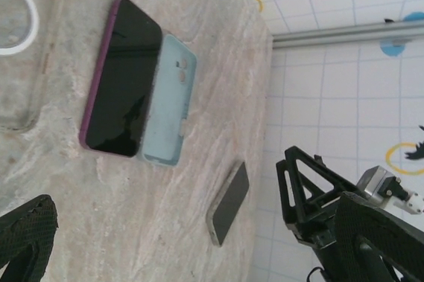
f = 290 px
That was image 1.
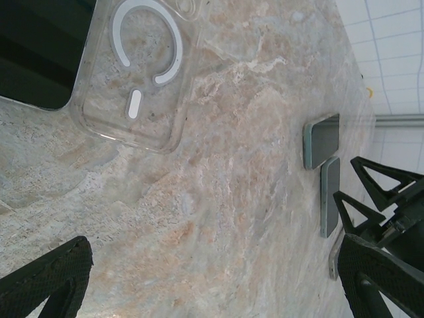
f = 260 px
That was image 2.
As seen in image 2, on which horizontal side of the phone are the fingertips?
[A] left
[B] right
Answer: A
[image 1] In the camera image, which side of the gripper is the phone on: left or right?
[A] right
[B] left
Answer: B
